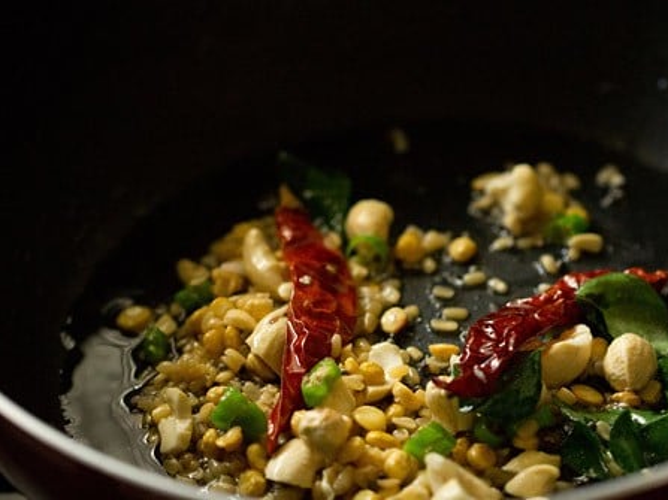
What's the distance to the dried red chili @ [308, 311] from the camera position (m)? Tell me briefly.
From where the picture was taken, the dried red chili @ [308, 311] is about 0.54 m away.
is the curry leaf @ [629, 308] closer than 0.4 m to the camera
No
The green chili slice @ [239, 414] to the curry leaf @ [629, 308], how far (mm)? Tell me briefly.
From the green chili slice @ [239, 414] to the curry leaf @ [629, 308] it is 118 mm.
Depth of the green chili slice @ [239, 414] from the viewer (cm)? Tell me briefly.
The depth of the green chili slice @ [239, 414] is 52 cm.
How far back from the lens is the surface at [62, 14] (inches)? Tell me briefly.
The distance between the lens and the surface at [62, 14] is 23 in.
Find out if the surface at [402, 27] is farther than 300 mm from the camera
Yes
